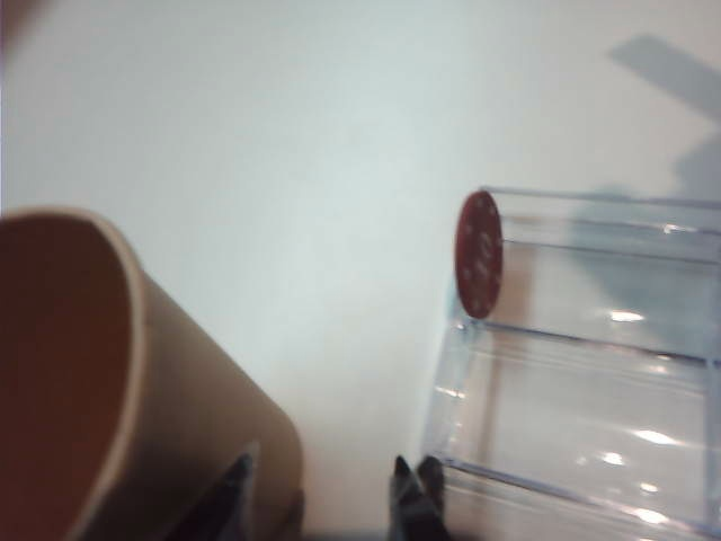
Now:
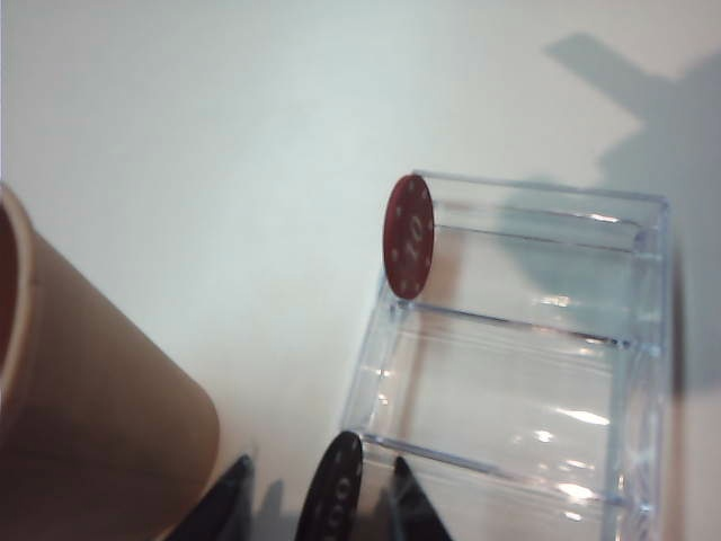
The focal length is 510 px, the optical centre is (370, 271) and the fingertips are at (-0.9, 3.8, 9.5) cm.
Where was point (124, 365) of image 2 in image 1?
[221, 394]
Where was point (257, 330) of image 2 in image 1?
[331, 351]
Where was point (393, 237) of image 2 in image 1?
[464, 255]
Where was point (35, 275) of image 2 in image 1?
[148, 316]
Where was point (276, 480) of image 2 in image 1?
[360, 503]
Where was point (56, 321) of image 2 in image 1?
[167, 359]
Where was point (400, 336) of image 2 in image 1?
[474, 356]
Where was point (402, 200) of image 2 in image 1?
[472, 217]
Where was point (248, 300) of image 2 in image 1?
[321, 320]
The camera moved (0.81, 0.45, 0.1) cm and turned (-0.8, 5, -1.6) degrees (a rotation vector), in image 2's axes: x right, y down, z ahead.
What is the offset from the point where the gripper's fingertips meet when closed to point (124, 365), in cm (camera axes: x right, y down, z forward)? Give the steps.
Same point in image 1: (221, 394)
Lens distortion: small
Corrected for the turn = (221, 394) rotated by (0.8, -5, 1.6) degrees = (168, 385)
Shift in x = 168 - 124 = 44 px
Pixels from centre = 168 - 370 = -202 px
Depth = (focal length * move right - pixels from centre * move ahead) / shift = (510 * 0.81 - (-202) * 0.1) / 44 = (413.1 - (-20.2)) / 44 = 433.3 / 44 = 9.8 cm
Right of the camera = (x - centre x) * depth / focal length = (124 - 370) * 9.8 / 510 = -4.7 cm
Down from the camera = (y - centre y) * depth / focal length = (365 - 271) * 9.8 / 510 = 1.8 cm
Offset = (right, down, depth) - fingertips = (-4.7, 1.8, 9.8) - (-0.9, 3.8, 9.5) = (-3.8, -2.0, 0.3) cm
Is that point where the fingertips would close? maybe
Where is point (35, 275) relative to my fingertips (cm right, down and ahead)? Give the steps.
Same point in image 1: (148, 316)
Lens distortion: small
Corrected for the turn = (148, 316) rotated by (0.8, -5, 1.6) degrees = (92, 304)
Shift in x = 92 - 35 = 57 px
Pixels from centre = 92 - 370 = -278 px
Depth = (focal length * move right - pixels from centre * move ahead) / shift = (510 * 0.81 - (-278) * 0.1) / 57 = (413.1 - (-27.8)) / 57 = 440.9 / 57 = 7.7 cm
Right of the camera = (x - centre x) * depth / focal length = (35 - 370) * 7.7 / 510 = -5.1 cm
Down from the camera = (y - centre y) * depth / focal length = (275 - 271) * 7.7 / 510 = 0.1 cm
Offset = (right, down, depth) - fingertips = (-5.1, 0.1, 7.7) - (-0.9, 3.8, 9.5) = (-4.2, -3.7, -1.8) cm
Is that point where the fingertips would close? no
